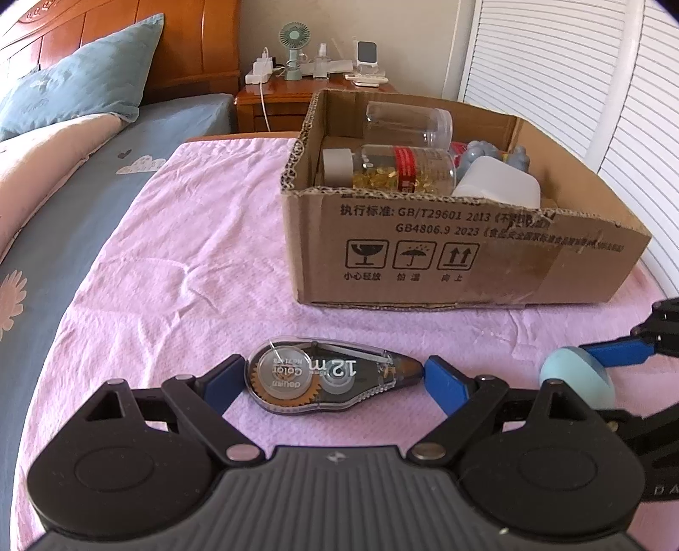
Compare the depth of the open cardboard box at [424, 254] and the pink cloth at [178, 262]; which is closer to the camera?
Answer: The open cardboard box sits closer.
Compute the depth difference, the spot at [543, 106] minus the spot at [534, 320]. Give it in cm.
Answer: That's about 42.1 centimeters.
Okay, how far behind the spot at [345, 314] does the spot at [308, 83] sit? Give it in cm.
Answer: The gap is 64.0 centimeters.
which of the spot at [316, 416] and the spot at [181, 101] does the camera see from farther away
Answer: My answer is the spot at [181, 101].
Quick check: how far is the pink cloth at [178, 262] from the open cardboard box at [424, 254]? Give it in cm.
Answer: Roughly 16.4 centimeters.
